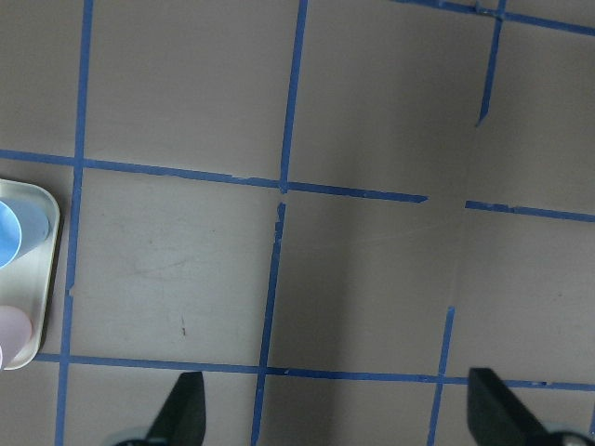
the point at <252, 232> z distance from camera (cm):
52.9
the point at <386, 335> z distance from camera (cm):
56.6
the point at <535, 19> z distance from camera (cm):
53.6
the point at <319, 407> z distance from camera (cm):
56.7
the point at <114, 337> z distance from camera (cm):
52.7
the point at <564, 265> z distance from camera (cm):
58.2
